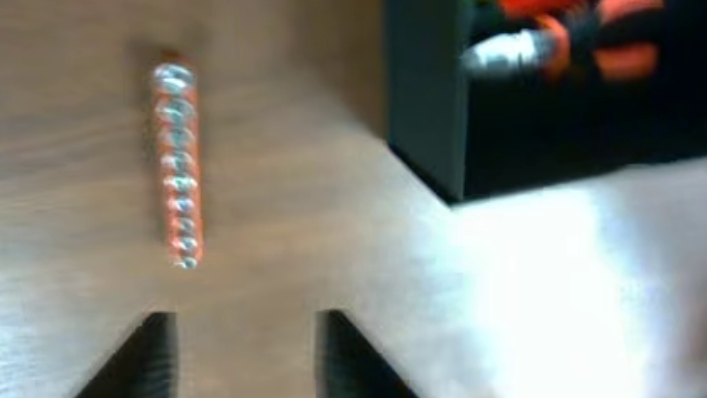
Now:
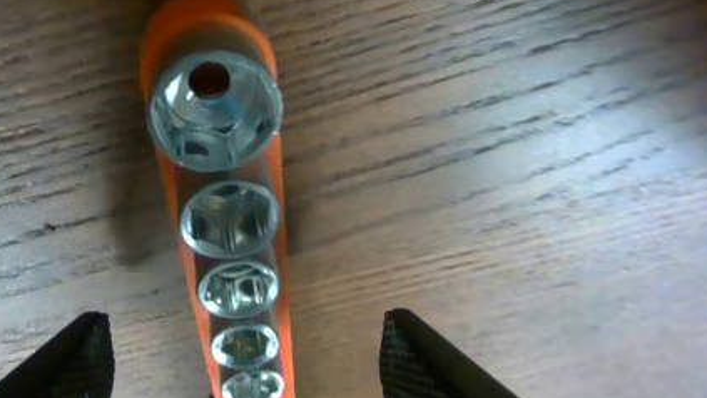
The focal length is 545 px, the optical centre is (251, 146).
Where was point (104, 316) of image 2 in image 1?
on the gripper
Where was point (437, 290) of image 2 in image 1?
[250, 172]
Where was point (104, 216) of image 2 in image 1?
[133, 126]
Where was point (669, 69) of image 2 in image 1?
[313, 90]
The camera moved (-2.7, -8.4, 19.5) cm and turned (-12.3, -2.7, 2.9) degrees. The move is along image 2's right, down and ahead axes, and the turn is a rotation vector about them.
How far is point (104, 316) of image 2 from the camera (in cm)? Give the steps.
Same point in image 1: it moves with the camera, so can't triangulate
Depth: about 9.2 cm
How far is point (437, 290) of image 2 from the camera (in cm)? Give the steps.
Same point in image 1: (250, 172)
Lens distortion: small
Corrected for the turn = (250, 172) rotated by (12.3, 2.7, -2.9) degrees = (274, 53)
Shift in y = 53 - 290 = -237 px
Pixels from centre = 53 - 146 = -93 px
Depth = (focal length * move down - pixels from centre * move ahead) / shift = (545 * (-8.4) - (-93) * 19.5) / (-237) = (-4578 - (-1813.5)) / (-237) = -2764.5 / (-237) = 11.7 cm
